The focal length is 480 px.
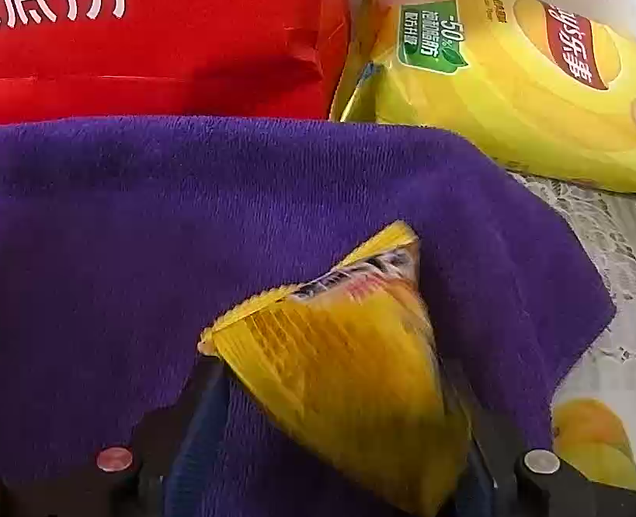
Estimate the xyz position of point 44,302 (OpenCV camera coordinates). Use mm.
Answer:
(-101, 17, 156)

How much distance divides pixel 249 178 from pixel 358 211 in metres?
0.041

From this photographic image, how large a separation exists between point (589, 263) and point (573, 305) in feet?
0.060

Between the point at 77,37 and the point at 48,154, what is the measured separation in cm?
5.0

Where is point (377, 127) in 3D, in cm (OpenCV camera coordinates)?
(2.0, -4.5, 15.9)

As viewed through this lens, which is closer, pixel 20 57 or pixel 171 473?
pixel 171 473

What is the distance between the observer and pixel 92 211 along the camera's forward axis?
0.577 feet

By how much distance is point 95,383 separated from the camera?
139mm

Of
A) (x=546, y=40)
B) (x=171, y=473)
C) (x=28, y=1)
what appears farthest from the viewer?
(x=546, y=40)

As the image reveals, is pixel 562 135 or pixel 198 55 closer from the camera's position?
pixel 198 55

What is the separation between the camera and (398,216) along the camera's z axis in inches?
6.27

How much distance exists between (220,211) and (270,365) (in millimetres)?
91

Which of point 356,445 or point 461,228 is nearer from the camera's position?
point 356,445

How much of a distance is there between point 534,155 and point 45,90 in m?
0.201

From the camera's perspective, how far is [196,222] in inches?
6.75

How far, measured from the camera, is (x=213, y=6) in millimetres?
130

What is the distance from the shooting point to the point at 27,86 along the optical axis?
0.539 feet

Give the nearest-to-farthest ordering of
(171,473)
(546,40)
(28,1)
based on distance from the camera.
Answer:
(171,473), (28,1), (546,40)

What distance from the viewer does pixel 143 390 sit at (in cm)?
13.9

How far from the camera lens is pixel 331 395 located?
0.088m

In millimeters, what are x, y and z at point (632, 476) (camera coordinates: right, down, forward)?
(102, 72, 119)

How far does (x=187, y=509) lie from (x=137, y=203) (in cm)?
13.2

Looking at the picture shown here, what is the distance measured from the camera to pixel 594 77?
6.96 inches
